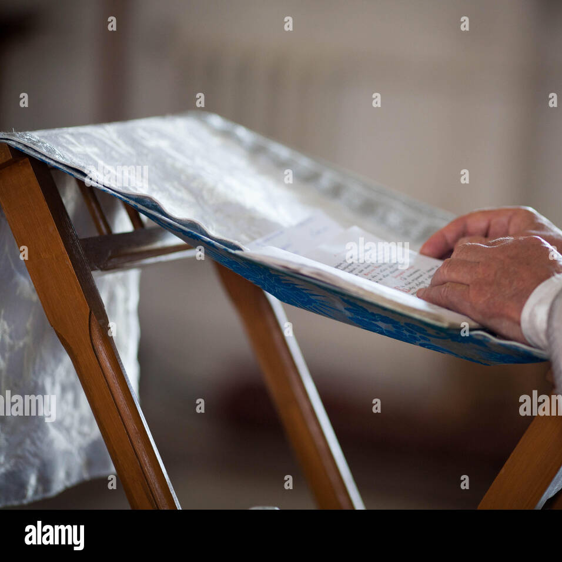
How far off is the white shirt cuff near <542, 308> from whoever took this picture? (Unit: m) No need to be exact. about 0.74 m
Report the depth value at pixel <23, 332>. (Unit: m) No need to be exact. about 0.94 m
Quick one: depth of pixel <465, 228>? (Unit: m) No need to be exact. about 1.00 m
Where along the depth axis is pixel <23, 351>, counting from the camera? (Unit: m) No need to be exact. about 0.94 m
